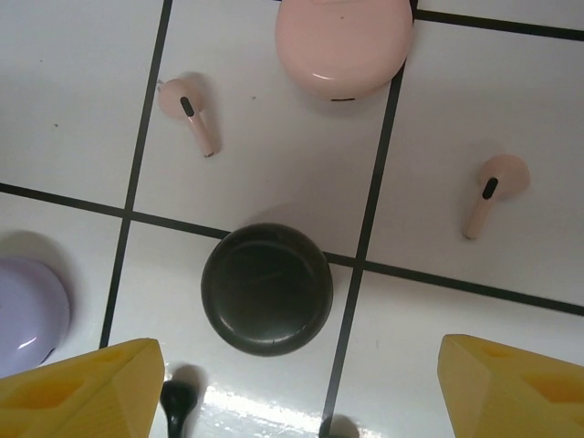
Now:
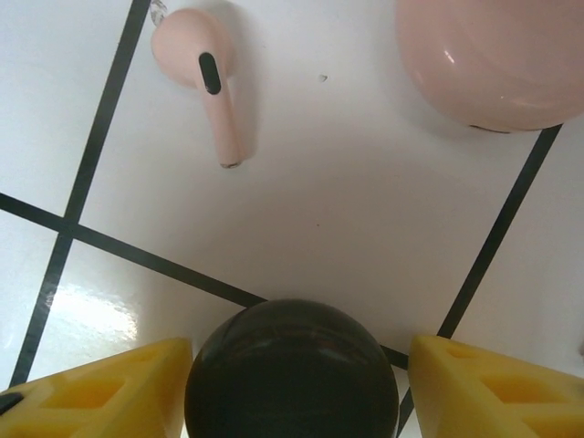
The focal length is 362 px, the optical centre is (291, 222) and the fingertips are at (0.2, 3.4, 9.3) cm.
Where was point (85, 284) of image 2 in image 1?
[140, 245]
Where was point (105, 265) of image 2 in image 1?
[150, 232]
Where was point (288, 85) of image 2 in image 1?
[235, 106]
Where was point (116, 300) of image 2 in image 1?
[159, 250]
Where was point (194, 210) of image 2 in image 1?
[193, 186]
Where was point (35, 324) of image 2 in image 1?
[115, 277]
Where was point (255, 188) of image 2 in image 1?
[226, 166]
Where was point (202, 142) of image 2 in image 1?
[192, 148]
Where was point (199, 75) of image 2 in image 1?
[182, 110]
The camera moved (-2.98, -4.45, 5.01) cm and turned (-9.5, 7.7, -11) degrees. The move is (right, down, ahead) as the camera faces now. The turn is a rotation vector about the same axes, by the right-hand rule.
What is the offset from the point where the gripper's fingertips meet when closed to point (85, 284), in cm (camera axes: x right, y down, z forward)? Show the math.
In image 1: (140, 245)
Lens distortion: small
With the camera's turn undone = (140, 245) rotated by (9.5, -7.7, 11) degrees = (82, 148)
Shift in y = 148 - 284 = -136 px
Pixels from centre = 148 - 222 = -74 px
Depth = (focal length * move down - pixels from centre * move ahead) / shift = (362 * (-4.45) - (-74) * 5.01) / (-136) = (-1610.9 - (-370.74)) / (-136) = -1240.16 / (-136) = 9.1 cm
Right of the camera = (x - centre x) * depth / focal length = (85 - 291) * 9.1 / 362 = -5.2 cm
Down from the camera = (y - centre y) * depth / focal length = (284 - 222) * 9.1 / 362 = 1.6 cm
From the fingertips = (right, down, depth) - fingertips = (-5.2, 1.6, 9.1) - (0.2, 3.4, 9.3) = (-5.4, -1.8, -0.2) cm
Between the fingers? no
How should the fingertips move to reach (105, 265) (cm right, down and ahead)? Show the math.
In image 1: (150, 232)
Lens distortion: small
With the camera's turn undone = (150, 232) rotated by (9.5, -7.7, 11) degrees = (95, 136)
Shift in y = 136 - 265 = -129 px
Pixels from centre = 136 - 222 = -86 px
Depth = (focal length * move down - pixels from centre * move ahead) / shift = (362 * (-4.45) - (-86) * 5.01) / (-129) = (-1610.9 - (-430.86)) / (-129) = -1180.04 / (-129) = 9.1 cm
Right of the camera = (x - centre x) * depth / focal length = (105 - 291) * 9.1 / 362 = -4.7 cm
Down from the camera = (y - centre y) * depth / focal length = (265 - 222) * 9.1 / 362 = 1.1 cm
From the fingertips = (right, down, depth) - fingertips = (-4.7, 1.1, 9.1) - (0.2, 3.4, 9.3) = (-4.9, -2.3, -0.2) cm
Between the fingers? no
